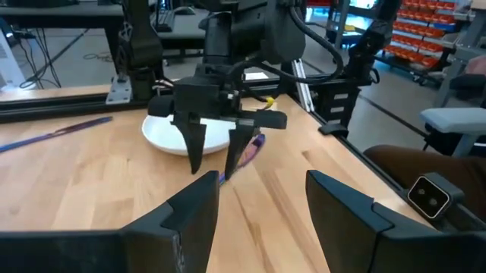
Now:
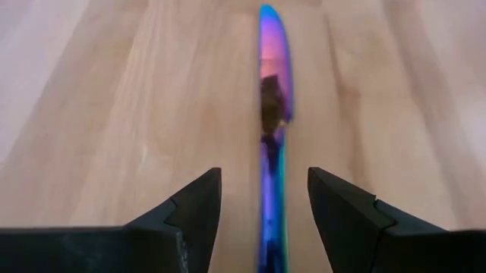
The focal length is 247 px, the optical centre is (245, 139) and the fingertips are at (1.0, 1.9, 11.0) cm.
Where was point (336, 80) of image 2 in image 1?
[247, 222]
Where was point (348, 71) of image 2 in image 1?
[251, 215]
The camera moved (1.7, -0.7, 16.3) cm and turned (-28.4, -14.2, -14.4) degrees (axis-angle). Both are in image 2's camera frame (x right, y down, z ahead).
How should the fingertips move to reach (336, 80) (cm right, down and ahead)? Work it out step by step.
Match in image 1: (247, 222)
Lens distortion: small
With the camera's turn undone = (247, 222) rotated by (28.4, 14.2, 14.4) degrees = (304, 103)
Parallax in x = 304 − 336 = -32 px
Pixels from centre = 304 − 245 = 59 px
Depth = (focal length × move right − pixels from centre × move ahead) ÷ parallax = (247 × 1.7 − 59 × 16.3) ÷ (-32) = (419.9 − 961.7) ÷ (-32) = -541.8 ÷ (-32) = 16.9 cm
Right of the camera = (x − centre x) × depth ÷ focal length = (336 − 245) × 16.9 ÷ 247 = 6.2 cm
Down from the camera = (y − centre y) × depth ÷ focal length = (80 − 139) × 16.9 ÷ 247 = -4.0 cm
Offset = (right, down, depth) − fingertips = (6.2, -4.0, 16.9) − (1.0, 1.9, 11.0) = (5.2, -5.9, 5.9) cm
Is that point where the fingertips would close? no
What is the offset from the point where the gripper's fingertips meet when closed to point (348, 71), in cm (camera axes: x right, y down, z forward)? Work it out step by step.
Match in image 1: (251, 215)
Lens distortion: small
With the camera's turn undone = (251, 215) rotated by (28.4, 14.2, 14.4) degrees = (310, 98)
Parallax in x = 310 − 348 = -38 px
Pixels from centre = 310 − 245 = 65 px
Depth = (focal length × move right − pixels from centre × move ahead) ÷ parallax = (247 × 1.7 − 65 × 16.3) ÷ (-38) = (419.9 − 1059.5) ÷ (-38) = -639.6 ÷ (-38) = 16.8 cm
Right of the camera = (x − centre x) × depth ÷ focal length = (348 − 245) × 16.8 ÷ 247 = 7.0 cm
Down from the camera = (y − centre y) × depth ÷ focal length = (71 − 139) × 16.8 ÷ 247 = -4.6 cm
Offset = (right, down, depth) − fingertips = (7.0, -4.6, 16.8) − (1.0, 1.9, 11.0) = (6.0, -6.5, 5.8) cm
Is that point where the fingertips would close? no
